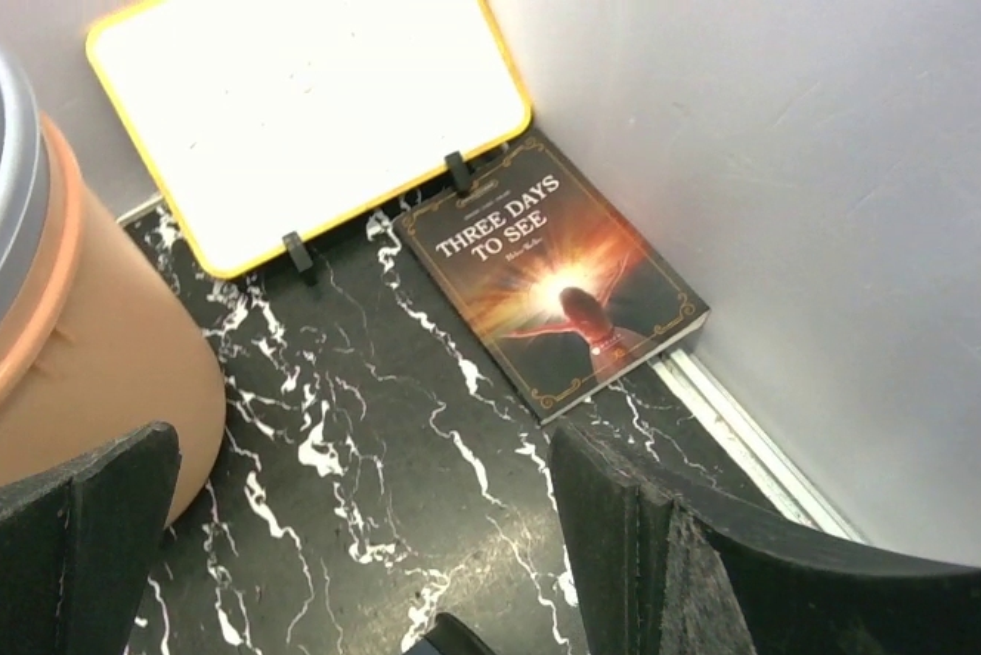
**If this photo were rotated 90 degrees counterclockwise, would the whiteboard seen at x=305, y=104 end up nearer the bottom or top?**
bottom

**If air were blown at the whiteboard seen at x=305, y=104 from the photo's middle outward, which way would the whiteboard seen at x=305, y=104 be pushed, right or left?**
left

